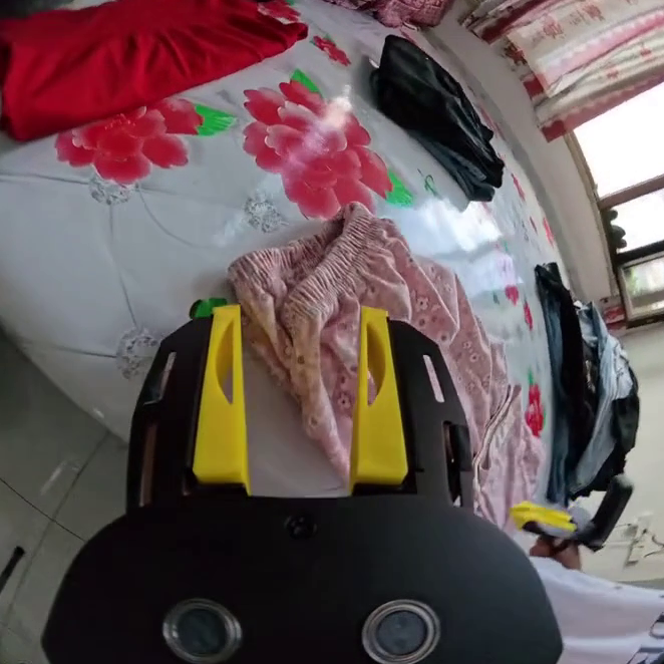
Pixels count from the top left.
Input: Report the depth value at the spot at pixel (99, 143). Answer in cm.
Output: Estimated at 12.2 centimeters.
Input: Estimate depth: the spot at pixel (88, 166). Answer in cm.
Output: Roughly 11.7 centimeters from the viewpoint.
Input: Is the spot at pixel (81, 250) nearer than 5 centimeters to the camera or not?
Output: No.
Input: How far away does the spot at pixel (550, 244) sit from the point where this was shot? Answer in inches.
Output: Its depth is about 47.3 inches.
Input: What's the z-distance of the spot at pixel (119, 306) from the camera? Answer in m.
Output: Close to 0.129 meters.
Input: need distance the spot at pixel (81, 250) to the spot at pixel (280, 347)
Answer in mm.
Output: Looks like 136 millimeters.
